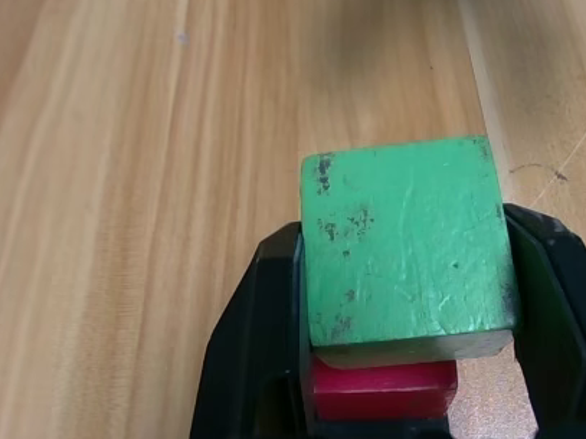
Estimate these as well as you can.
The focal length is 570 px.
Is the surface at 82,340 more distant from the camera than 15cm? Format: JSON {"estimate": true}
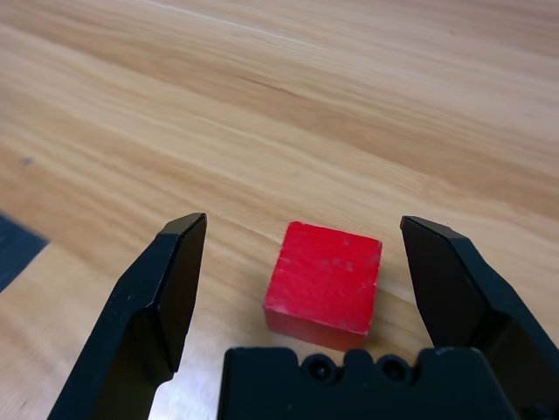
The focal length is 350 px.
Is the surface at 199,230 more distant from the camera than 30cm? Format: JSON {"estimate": false}
